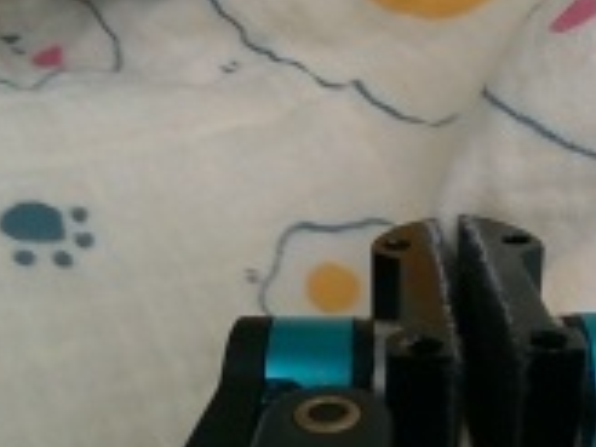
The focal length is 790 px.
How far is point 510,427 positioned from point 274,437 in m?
0.025

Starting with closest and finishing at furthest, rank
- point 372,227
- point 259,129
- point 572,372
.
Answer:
point 572,372, point 372,227, point 259,129

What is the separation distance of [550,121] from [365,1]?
0.254 ft

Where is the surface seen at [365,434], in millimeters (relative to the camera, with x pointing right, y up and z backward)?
(6, -17, -64)

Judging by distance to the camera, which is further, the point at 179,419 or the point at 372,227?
the point at 372,227

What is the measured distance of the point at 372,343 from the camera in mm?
82

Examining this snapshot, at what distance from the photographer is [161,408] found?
11.7 centimetres

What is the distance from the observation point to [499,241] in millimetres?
96

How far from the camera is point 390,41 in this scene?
17.1 cm

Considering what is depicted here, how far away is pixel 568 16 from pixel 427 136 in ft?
0.133

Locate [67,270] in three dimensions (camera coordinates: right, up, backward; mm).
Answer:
(-39, -8, -137)

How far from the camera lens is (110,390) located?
120 mm

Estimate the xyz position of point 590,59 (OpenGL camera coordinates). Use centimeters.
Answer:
(4.5, 2.5, -12.0)

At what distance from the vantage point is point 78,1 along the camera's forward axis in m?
0.192

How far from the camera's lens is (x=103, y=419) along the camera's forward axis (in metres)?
0.116

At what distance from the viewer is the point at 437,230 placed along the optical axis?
4.29 inches

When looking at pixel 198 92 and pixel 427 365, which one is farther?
pixel 198 92

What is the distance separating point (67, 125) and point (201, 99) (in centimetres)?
2.8

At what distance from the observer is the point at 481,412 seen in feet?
0.280

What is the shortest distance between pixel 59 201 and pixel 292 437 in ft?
0.322

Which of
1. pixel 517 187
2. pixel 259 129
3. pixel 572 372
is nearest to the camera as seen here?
pixel 572 372

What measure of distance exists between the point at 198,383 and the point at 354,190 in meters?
0.052
